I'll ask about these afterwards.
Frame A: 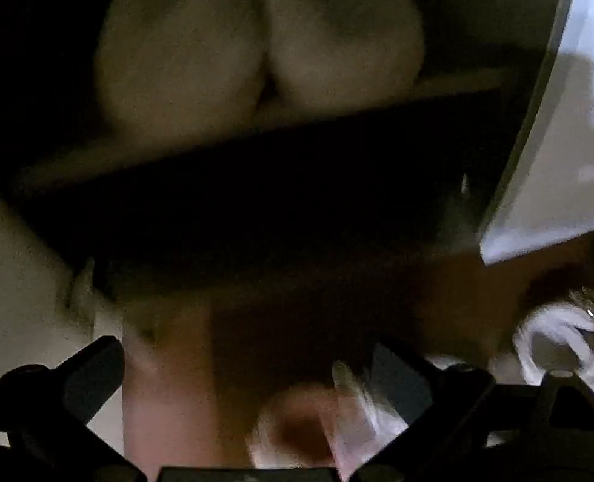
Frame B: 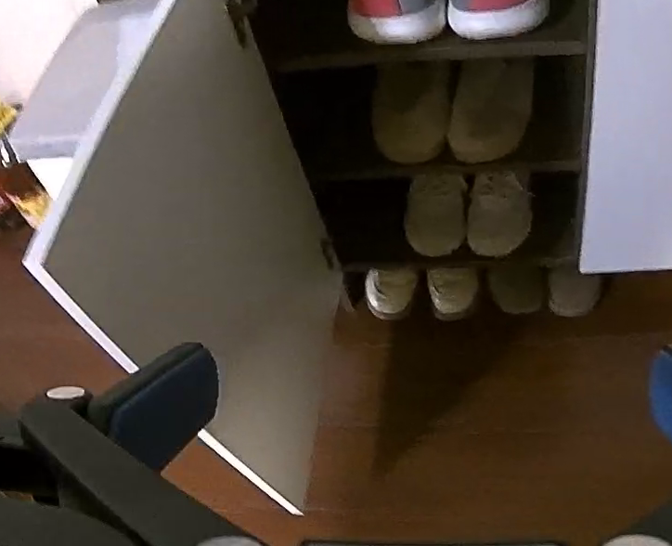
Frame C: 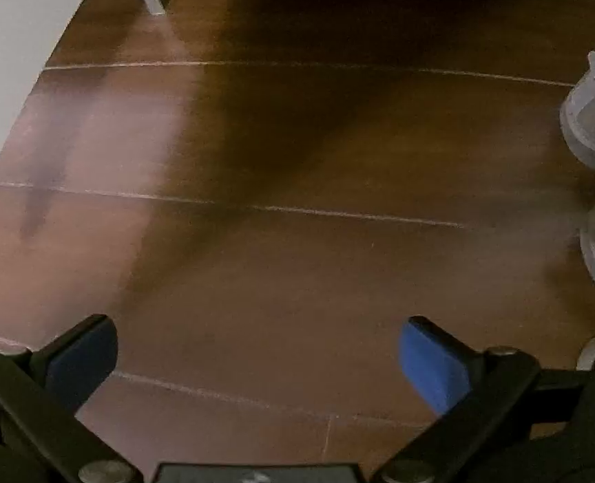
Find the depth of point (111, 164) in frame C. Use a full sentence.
The distance from the camera to point (111, 164) in frame C is 41.1 centimeters.

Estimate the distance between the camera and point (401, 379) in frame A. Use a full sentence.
Point (401, 379) in frame A lies at roughly 11.6 centimeters from the camera.

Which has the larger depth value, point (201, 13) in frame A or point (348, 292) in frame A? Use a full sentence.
Between point (201, 13) in frame A and point (348, 292) in frame A, the object deeper in the scene is point (348, 292) in frame A.

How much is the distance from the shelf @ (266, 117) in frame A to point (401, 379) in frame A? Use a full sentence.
The actual distance between the shelf @ (266, 117) in frame A and point (401, 379) in frame A is close to 20.8 centimeters.

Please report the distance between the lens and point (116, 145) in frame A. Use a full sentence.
The camera is separated from point (116, 145) in frame A by 27.8 centimeters.

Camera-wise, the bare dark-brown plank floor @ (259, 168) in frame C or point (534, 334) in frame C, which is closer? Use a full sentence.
The nearer to the camera, of the bare dark-brown plank floor @ (259, 168) in frame C and point (534, 334) in frame C, is point (534, 334) in frame C.

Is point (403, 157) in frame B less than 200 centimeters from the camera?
Yep

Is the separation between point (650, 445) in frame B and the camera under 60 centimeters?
Nope

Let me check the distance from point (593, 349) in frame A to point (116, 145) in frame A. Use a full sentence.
A straight line from point (593, 349) in frame A to point (116, 145) in frame A would be 49.2 centimeters long.

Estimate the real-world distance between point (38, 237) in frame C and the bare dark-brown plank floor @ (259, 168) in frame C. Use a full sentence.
The distance separating point (38, 237) in frame C and the bare dark-brown plank floor @ (259, 168) in frame C is roughly 19.5 centimeters.

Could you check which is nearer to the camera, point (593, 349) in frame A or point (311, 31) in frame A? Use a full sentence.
For point (593, 349) in frame A versus point (311, 31) in frame A, closer to the camera is point (311, 31) in frame A.

